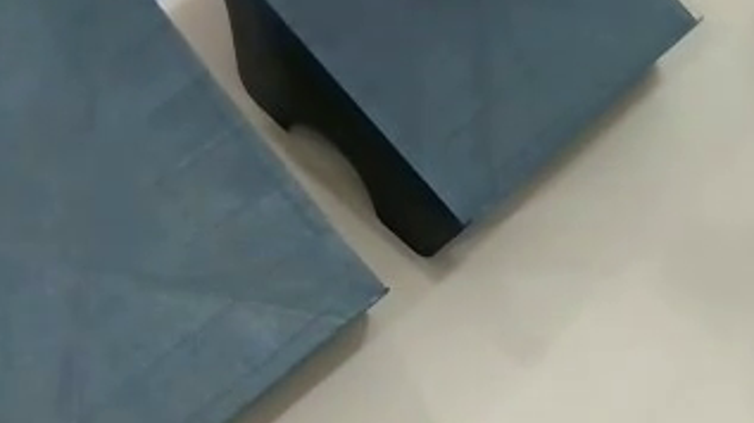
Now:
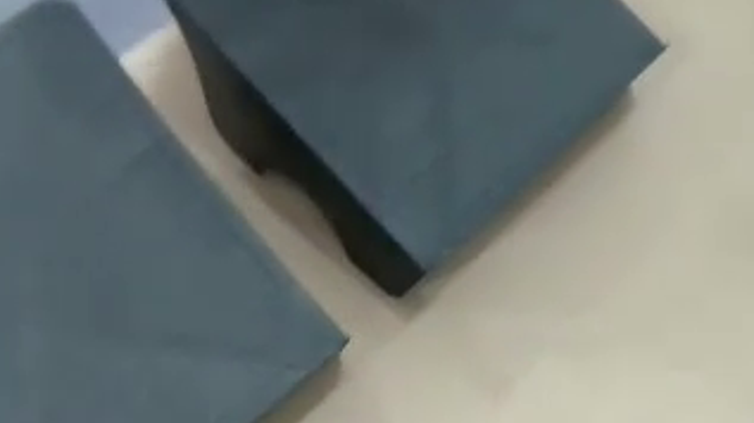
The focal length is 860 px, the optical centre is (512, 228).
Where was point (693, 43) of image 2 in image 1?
[718, 25]
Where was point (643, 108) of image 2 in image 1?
[669, 84]
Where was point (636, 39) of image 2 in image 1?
[670, 12]
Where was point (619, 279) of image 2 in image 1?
[645, 248]
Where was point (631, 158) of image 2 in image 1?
[656, 131]
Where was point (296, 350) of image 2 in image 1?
[332, 298]
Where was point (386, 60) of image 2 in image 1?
[427, 16]
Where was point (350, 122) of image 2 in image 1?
[391, 75]
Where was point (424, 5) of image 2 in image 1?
out of view
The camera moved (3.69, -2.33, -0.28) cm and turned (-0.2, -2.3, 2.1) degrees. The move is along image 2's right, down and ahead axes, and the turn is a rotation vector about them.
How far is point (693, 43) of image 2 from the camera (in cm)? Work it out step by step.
Same point in image 1: (718, 25)
Lens distortion: too large to triangulate
Depth by eye ≈ 60.1 cm
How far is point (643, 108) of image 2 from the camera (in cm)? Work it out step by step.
Same point in image 1: (669, 84)
Lens distortion: small
Corrected for the turn = (669, 84) rotated by (0.2, 2.3, -2.1) degrees = (700, 73)
Shift in x = 700 − 643 = 57 px
Pixels from centre = 700 − 512 = 188 px
Depth = (focal length × move right − pixels from centre × move ahead) / shift = (860 × 3.69 − 188 × (-0.28)) / 57 = (3173.4 − (-52.64)) / 57 = 3226.04 / 57 = 56.6 cm
